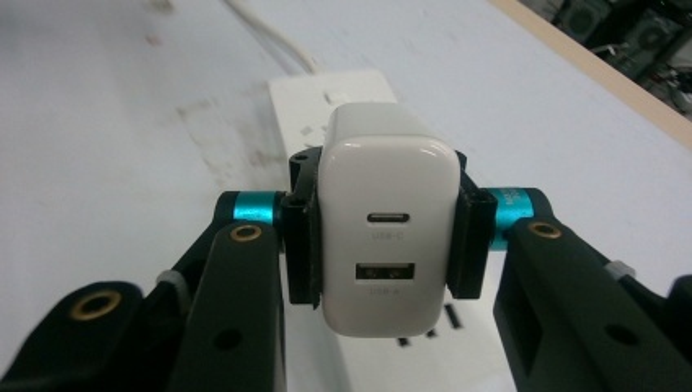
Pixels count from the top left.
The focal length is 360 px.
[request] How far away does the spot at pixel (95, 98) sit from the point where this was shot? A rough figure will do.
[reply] 26 cm
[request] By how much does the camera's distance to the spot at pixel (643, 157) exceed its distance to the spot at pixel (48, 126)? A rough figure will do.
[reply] 5 cm
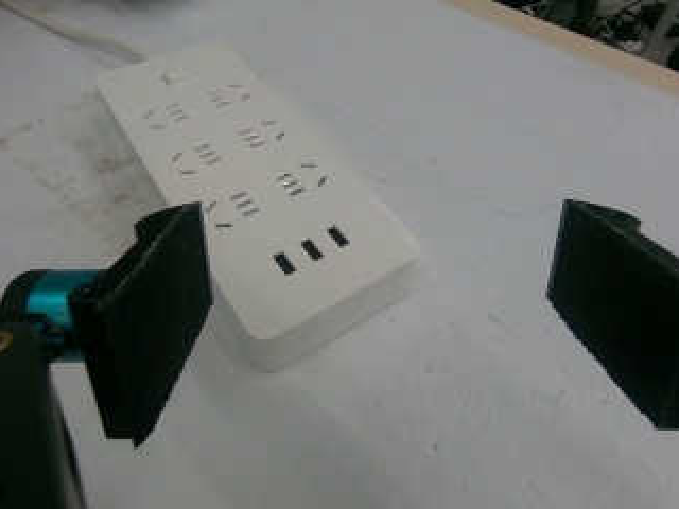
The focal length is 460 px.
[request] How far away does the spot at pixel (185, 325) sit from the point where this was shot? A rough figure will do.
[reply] 10 cm
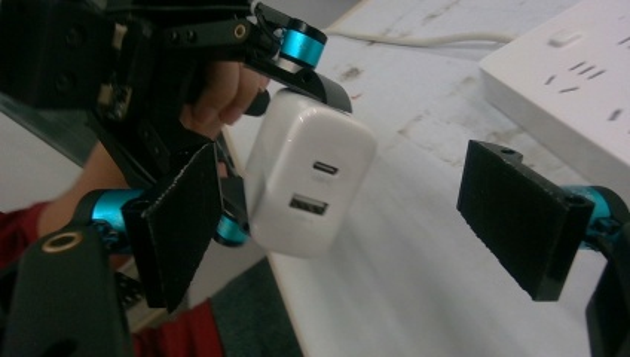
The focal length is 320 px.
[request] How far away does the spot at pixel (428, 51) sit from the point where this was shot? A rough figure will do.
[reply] 32 cm
